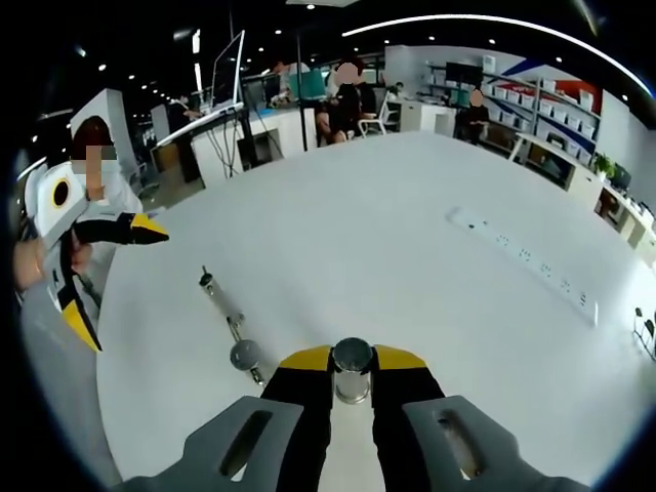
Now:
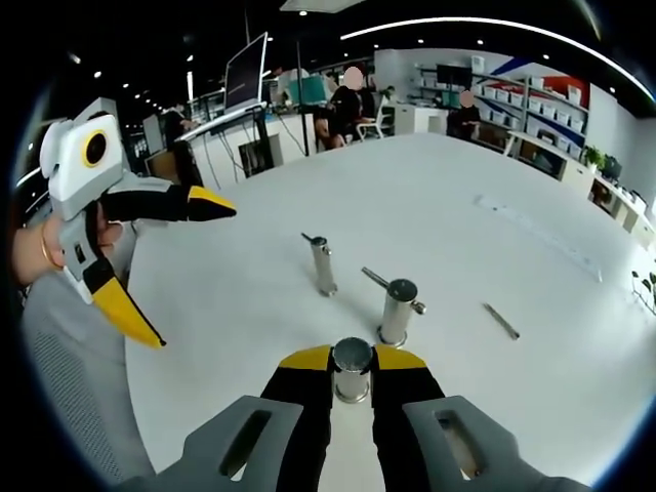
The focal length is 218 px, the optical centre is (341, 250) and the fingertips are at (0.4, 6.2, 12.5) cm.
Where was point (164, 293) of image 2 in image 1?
[139, 299]
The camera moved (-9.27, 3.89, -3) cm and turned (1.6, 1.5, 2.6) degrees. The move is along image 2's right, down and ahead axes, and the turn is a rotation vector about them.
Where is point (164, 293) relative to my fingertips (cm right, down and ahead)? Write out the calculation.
In image 1: (139, 299)
Lens distortion: too large to triangulate
Estimated depth ≈ 21.5 cm
Right of the camera ≈ -23.5 cm
Down from the camera ≈ 5.8 cm
Offset = (right, down, depth) - fingertips = (-23.5, 5.8, 21.5) - (0.4, 6.2, 12.5) = (-23.9, -0.4, 9.0) cm
If I closed now, would that point be between the fingertips? no
